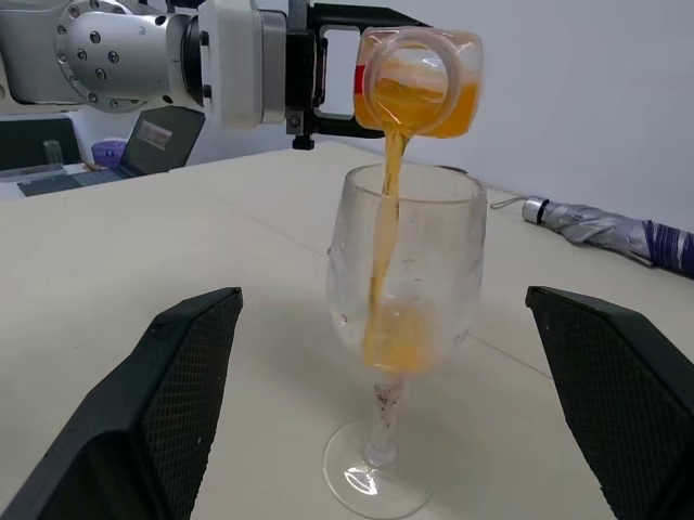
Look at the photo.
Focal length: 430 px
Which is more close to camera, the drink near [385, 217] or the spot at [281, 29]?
The drink near [385, 217].
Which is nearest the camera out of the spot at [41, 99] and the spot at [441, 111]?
The spot at [441, 111].
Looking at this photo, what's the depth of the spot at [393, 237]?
16 centimetres.
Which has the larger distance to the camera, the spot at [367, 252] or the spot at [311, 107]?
The spot at [311, 107].
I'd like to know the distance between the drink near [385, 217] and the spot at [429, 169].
5 centimetres.
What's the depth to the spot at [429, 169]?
19 centimetres.
